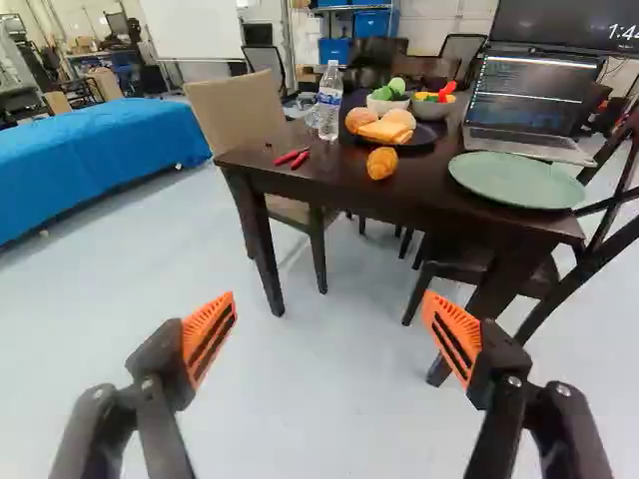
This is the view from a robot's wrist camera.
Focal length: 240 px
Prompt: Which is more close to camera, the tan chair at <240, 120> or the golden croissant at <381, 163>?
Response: It looks like the golden croissant is nearer.

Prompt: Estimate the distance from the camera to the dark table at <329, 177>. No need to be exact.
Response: The depth is 52 cm.

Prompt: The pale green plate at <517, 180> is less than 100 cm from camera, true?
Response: Yes

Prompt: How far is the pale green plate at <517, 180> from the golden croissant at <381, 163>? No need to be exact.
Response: Estimated: 28 cm.

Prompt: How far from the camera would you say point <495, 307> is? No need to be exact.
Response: Point <495, 307> sits about 52 cm away.

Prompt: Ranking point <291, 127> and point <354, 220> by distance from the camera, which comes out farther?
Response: Point <354, 220>, it's more distant.

